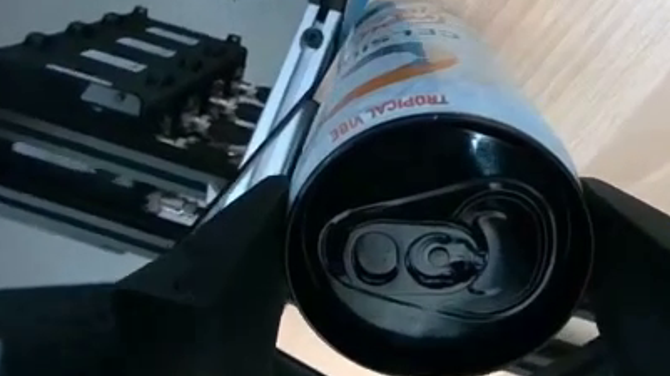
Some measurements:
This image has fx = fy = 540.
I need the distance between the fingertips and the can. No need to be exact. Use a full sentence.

The distance separating the can from the fingertips is 2 centimeters.

